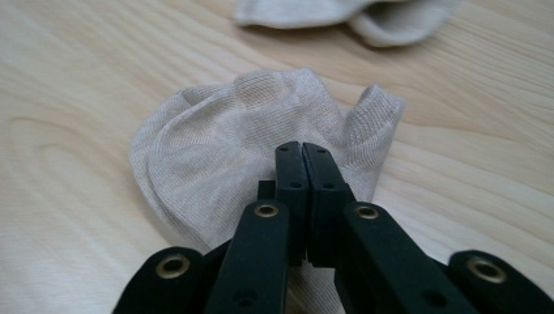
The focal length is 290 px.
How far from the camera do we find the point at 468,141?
132 millimetres

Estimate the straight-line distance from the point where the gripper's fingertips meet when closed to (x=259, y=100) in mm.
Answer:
33

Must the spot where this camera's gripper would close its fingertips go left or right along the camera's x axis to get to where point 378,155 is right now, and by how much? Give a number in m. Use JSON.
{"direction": "right", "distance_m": 0.027}

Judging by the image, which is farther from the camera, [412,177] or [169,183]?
[412,177]

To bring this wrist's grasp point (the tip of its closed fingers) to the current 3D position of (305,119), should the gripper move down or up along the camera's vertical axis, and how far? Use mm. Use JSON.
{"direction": "up", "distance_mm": 21}

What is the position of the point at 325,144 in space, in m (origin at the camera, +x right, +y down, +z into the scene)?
(0.018, -0.005, 0.106)

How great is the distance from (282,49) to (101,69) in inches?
3.58

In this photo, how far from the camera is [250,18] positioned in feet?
0.48

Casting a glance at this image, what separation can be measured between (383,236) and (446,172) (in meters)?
0.08

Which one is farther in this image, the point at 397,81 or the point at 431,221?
the point at 397,81

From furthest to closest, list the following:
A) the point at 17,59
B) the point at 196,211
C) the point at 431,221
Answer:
1. the point at 17,59
2. the point at 431,221
3. the point at 196,211

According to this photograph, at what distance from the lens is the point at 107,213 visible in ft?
0.34

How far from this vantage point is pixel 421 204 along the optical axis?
0.12 m

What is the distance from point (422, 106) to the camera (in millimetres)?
140

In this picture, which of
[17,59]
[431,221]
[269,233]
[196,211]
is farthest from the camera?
[17,59]

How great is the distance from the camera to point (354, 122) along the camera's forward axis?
10.3 centimetres

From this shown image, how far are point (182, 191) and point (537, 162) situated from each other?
155 mm

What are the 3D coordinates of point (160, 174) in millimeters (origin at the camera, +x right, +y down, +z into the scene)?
(-38, 6, 92)

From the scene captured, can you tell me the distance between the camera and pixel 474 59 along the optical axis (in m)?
0.16

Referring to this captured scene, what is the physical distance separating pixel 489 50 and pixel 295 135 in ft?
0.46

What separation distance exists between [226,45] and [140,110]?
5.7 cm

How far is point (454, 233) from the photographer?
0.365 feet

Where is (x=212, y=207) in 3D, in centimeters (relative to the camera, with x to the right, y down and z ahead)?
(-2.0, 1.6, 8.9)

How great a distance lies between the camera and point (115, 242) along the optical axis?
0.328 ft

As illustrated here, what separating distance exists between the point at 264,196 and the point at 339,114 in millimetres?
50

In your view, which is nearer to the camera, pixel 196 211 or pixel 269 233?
pixel 269 233

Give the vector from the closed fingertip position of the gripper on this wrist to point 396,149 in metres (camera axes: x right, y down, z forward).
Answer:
(0.045, -0.010, 0.014)
